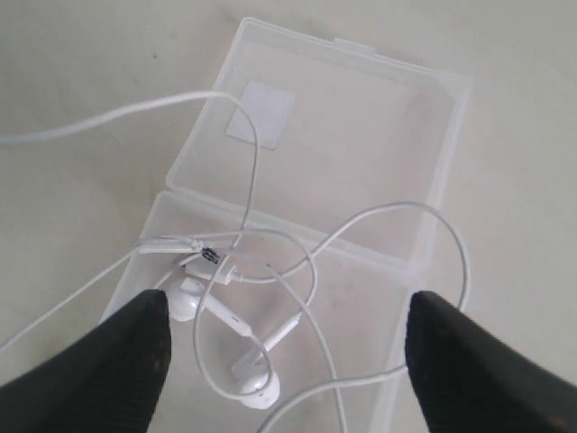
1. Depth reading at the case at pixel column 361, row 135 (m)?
0.209 meters
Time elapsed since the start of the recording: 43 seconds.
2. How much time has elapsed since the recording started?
The elapsed time is 43 seconds.
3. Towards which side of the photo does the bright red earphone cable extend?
The cable is white, not red.
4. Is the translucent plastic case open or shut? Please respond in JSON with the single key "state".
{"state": "open"}
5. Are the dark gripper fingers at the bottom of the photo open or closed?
The gripper is open.
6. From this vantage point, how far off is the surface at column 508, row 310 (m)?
0.182 meters
